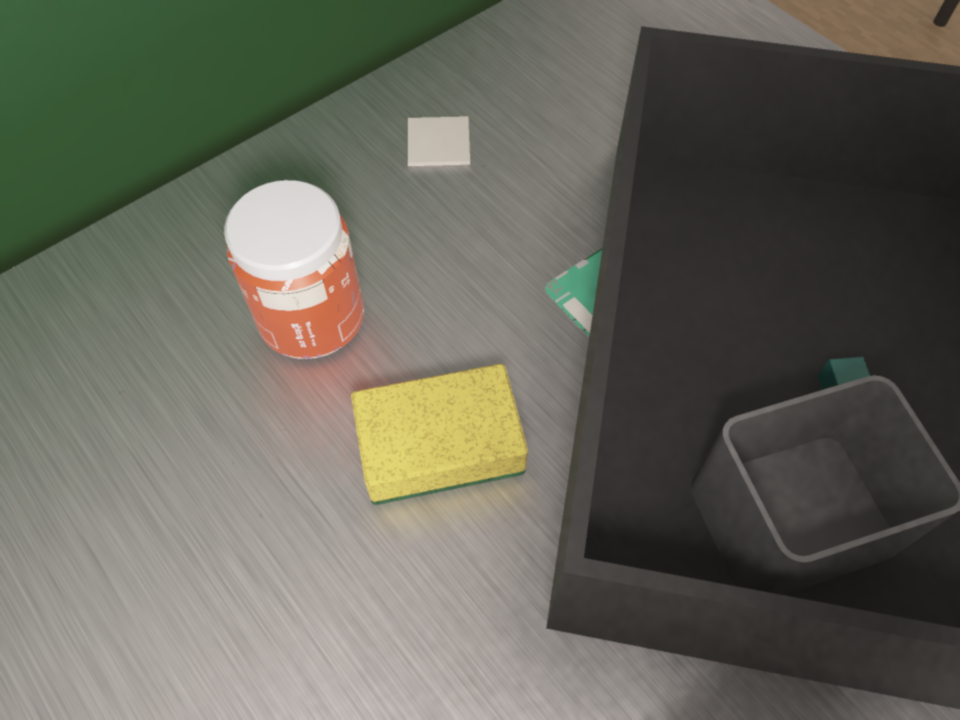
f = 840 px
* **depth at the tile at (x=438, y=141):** 698 millimeters
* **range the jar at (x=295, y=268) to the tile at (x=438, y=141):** 242 millimeters
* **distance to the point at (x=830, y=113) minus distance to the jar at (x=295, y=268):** 113 millimeters
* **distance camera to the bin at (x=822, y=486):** 542 millimeters
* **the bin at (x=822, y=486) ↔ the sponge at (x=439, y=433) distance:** 251 millimeters
